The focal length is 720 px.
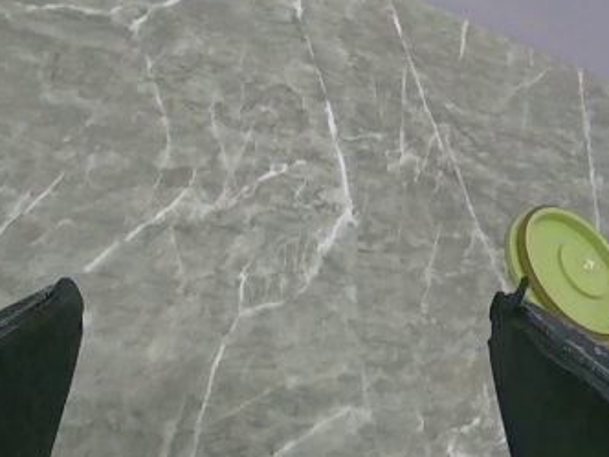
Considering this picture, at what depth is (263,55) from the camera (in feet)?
1.650

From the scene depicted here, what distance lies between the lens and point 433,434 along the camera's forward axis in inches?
16.03

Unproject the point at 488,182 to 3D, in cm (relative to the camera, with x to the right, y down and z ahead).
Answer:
(14.3, -3.6, 55.5)

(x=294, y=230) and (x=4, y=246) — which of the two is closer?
(x=4, y=246)

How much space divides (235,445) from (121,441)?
0.055m

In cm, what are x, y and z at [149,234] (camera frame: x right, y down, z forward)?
(-8.3, 0.3, 38.5)

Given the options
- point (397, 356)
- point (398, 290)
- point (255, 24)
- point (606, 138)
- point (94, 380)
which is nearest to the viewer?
point (94, 380)

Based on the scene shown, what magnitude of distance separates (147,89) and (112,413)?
0.661ft

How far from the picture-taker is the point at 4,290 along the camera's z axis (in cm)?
33.2

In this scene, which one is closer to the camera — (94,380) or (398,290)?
(94,380)

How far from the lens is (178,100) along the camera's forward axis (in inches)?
17.47

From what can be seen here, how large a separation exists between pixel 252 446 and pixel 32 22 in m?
0.272

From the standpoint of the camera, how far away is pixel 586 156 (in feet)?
2.121

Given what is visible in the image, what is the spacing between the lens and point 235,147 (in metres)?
0.446

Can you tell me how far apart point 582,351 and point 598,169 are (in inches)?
23.16

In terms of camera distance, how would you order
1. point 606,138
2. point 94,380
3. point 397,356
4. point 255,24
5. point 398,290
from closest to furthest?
1. point 94,380
2. point 397,356
3. point 398,290
4. point 255,24
5. point 606,138

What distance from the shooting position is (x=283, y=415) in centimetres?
36.7

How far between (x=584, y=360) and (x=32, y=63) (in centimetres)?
37.6

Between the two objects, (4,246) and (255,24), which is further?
(255,24)

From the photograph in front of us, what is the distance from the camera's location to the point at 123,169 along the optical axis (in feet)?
1.304

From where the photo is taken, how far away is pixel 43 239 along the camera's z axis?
0.354 m

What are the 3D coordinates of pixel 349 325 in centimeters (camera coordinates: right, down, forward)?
(2.6, 5.6, 41.8)

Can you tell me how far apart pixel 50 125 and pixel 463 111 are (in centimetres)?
33.6
